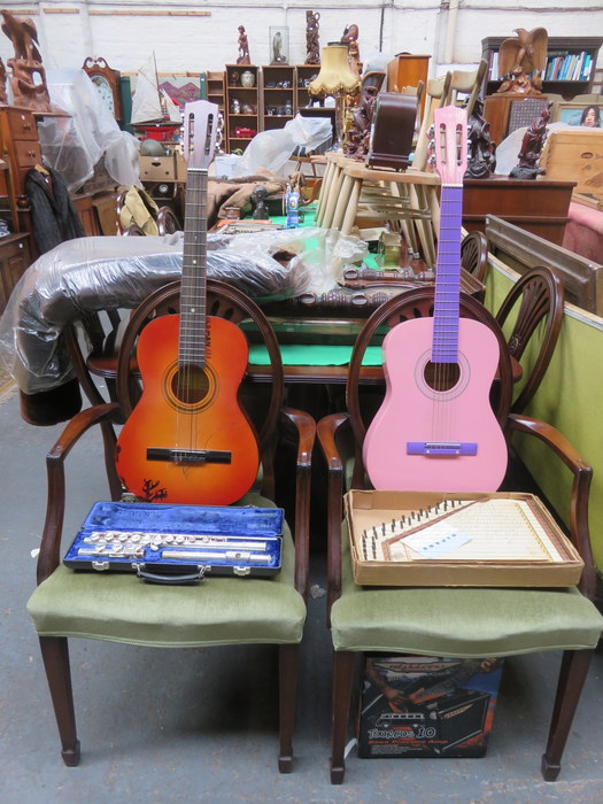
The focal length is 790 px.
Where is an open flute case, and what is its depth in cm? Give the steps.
Position in the image: (178, 541)
Edge pixels: (75, 541), (281, 541)
Size in pixels = 281 - 75 = 206 px
Physical size ≈ 45.6 cm
Depth = focal length · physical size / size in pixels = 790 · 45.6 / 206 = 174.9 cm
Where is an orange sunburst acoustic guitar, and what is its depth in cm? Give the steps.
Position in the image: (192, 373)
Edge pixels: (185, 501), (202, 101)
Size in pixels = √((202 - 185)² + (501 - 101)²) = 400 px
Physical size ≈ 98.2 cm
Depth = focal length · physical size / size in pixels = 790 · 98.2 / 400 = 193.9 cm
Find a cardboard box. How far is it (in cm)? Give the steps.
Position in the image: (457, 541)
Edge pixels: (349, 532), (579, 555)
Size in pixels = √((579 - 349)² + (555 - 532)²) = 231 px
Physical size ≈ 49.5 cm
Depth = focal length · physical size / size in pixels = 790 · 49.5 / 231 = 169.3 cm
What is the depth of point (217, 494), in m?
1.949
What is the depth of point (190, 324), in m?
1.888
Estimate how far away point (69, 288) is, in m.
1.948
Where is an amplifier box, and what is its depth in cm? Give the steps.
Position in the image: (426, 705)
Edge pixels: (358, 714), (496, 696)
Size in pixels = √((496 - 358)² + (714 - 696)²) = 139 px
Physical size ≈ 31.3 cm
Depth = focal length · physical size / size in pixels = 790 · 31.3 / 139 = 177.9 cm
